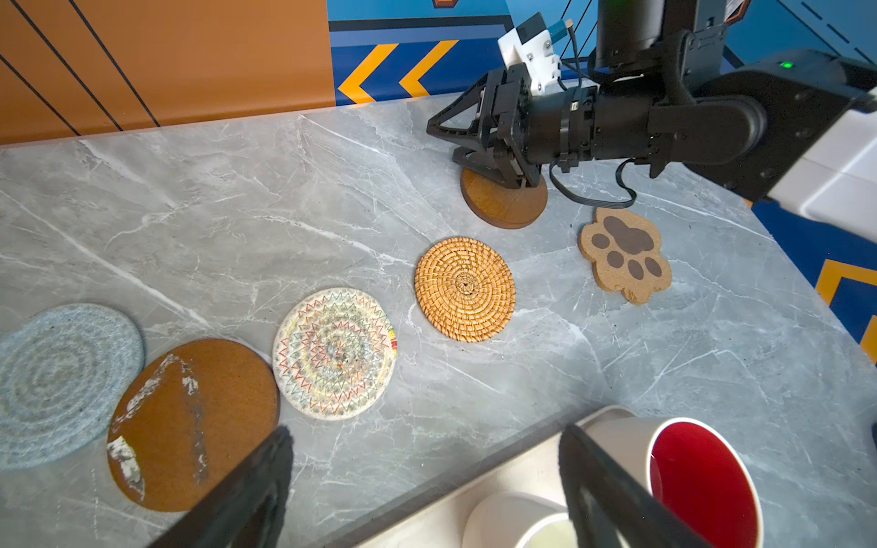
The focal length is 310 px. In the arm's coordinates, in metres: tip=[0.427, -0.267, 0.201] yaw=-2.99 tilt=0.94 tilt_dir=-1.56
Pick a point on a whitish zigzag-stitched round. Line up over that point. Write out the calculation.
Whitish zigzag-stitched round: at (335, 354)
Going straight down, the gripper lands at: (381, 437)
Gap right in the image ≈ -0.044 m
Gap up in the image ≈ 0.060 m
Image right, in the arm's axes = (cos(yaw), sin(yaw)) = (cos(-2.99), sin(-2.99)) = (-0.989, -0.151)
Image up, in the arm's axes = (-sin(yaw), cos(yaw)) = (0.151, -0.989)
Move = gap right * image right + gap up * image up = -0.044 * (-0.989, -0.151) + 0.060 * (0.151, -0.989) = (0.053, -0.053) m
New position = tip + move = (0.427, -0.267) + (0.053, -0.053) = (0.480, -0.320) m
Distance to move = sqrt(0.053^2 + (-0.053)^2) = 0.075 m
Lined up before the move (within 0.02 m)? 0.075 >= 0.02, so no
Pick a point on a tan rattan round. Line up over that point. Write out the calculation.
Tan rattan round: at (465, 290)
Going straight down, the gripper lands at: (381, 437)
Gap right in the image ≈ 0.077 m
Gap up in the image ≈ 0.125 m
Image right, in the arm's axes = (cos(yaw), sin(yaw)) = (cos(-2.99), sin(-2.99)) = (-0.989, -0.151)
Image up, in the arm's axes = (-sin(yaw), cos(yaw)) = (0.151, -0.989)
Move = gap right * image right + gap up * image up = 0.077 * (-0.989, -0.151) + 0.125 * (0.151, -0.989) = (-0.057, -0.135) m
New position = tip + move = (0.427, -0.267) + (-0.057, -0.135) = (0.370, -0.402) m
Distance to move = sqrt((-0.057)^2 + (-0.135)^2) = 0.147 m
Lined up before the move (within 0.02 m)? 0.147 >= 0.02, so no
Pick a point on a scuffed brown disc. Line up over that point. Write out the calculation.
Scuffed brown disc: at (190, 421)
Going straight down, the gripper lands at: (381, 437)
Gap right in the image ≈ -0.142 m
Gap up in the image ≈ 0.012 m
Image right, in the arm's axes = (cos(yaw), sin(yaw)) = (cos(-2.99), sin(-2.99)) = (-0.989, -0.151)
Image up, in the arm's axes = (-sin(yaw), cos(yaw)) = (0.151, -0.989)
Move = gap right * image right + gap up * image up = -0.142 * (-0.989, -0.151) + 0.012 * (0.151, -0.989) = (0.142, 0.010) m
New position = tip + move = (0.427, -0.267) + (0.142, 0.010) = (0.569, -0.257) m
Distance to move = sqrt(0.142^2 + 0.010^2) = 0.142 m
Lined up before the move (within 0.02 m)? 0.142 >= 0.02, so no
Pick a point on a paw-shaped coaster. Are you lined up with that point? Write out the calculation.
Paw-shaped coaster: at (624, 256)
Going straight down, the gripper lands at: (381, 437)
Gap right in the image ≈ 0.278 m
Gap up in the image ≈ 0.178 m
Image right, in the arm's axes = (cos(yaw), sin(yaw)) = (cos(-2.99), sin(-2.99)) = (-0.989, -0.151)
Image up, in the arm's axes = (-sin(yaw), cos(yaw)) = (0.151, -0.989)
Move = gap right * image right + gap up * image up = 0.278 * (-0.989, -0.151) + 0.178 * (0.151, -0.989) = (-0.248, -0.218) m
New position = tip + move = (0.427, -0.267) + (-0.248, -0.218) = (0.179, -0.485) m
Distance to move = sqrt((-0.248)^2 + (-0.218)^2) = 0.330 m
Lined up (within 0.02 m)? 0.330 >= 0.02, so no
